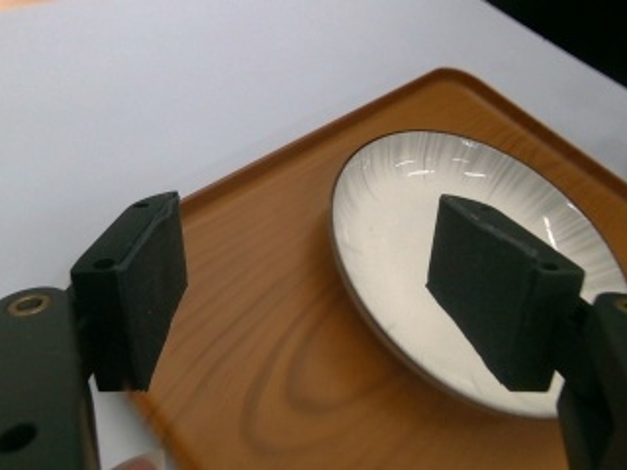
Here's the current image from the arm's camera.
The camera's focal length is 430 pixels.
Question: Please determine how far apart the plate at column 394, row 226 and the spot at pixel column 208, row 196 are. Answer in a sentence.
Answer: The plate at column 394, row 226 and the spot at pixel column 208, row 196 sit about 11.5 centimetres from each other.

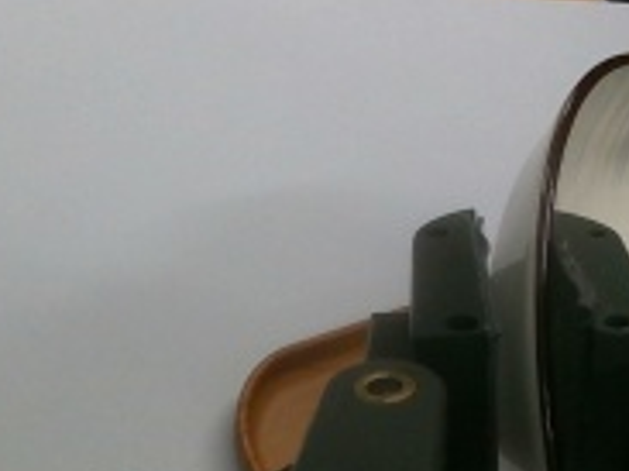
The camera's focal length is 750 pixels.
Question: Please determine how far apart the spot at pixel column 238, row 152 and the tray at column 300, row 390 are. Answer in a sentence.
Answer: The spot at pixel column 238, row 152 and the tray at column 300, row 390 sit about 11.7 centimetres from each other.

